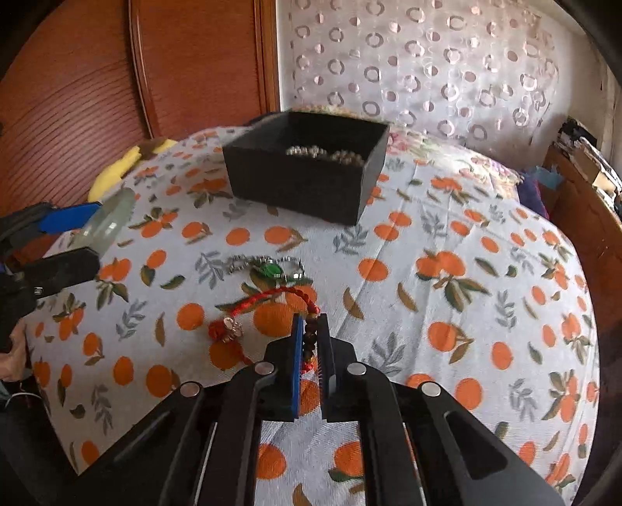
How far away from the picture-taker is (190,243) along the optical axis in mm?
187

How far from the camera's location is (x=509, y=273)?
0.16 metres

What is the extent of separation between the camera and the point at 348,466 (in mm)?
85

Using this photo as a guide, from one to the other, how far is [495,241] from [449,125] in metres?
1.92

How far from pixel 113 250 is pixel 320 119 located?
0.27 meters

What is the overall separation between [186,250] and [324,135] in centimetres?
20.0

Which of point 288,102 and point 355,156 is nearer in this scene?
point 355,156

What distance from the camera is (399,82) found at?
4.619 feet

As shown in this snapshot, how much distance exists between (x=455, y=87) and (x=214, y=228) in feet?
6.67

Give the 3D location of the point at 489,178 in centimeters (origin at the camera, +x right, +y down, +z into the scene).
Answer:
(80.4, -37.3, 80.0)

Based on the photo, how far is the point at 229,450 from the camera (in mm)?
43

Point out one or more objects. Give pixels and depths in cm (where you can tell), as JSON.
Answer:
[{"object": "wooden headboard", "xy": [78, 97]}, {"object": "orange-print bedspread", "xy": [446, 292], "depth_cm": 15.0}, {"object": "green stone", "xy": [271, 268], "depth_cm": 16.2}, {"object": "red cord bracelet", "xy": [264, 299]}]

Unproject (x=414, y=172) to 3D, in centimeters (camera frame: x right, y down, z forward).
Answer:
(12.7, -10.9, 25.8)

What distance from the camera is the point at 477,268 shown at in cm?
16.3

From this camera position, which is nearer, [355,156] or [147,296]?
[147,296]

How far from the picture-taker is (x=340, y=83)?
1.62 m

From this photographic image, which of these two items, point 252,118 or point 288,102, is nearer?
point 252,118

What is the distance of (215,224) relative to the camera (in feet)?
0.66
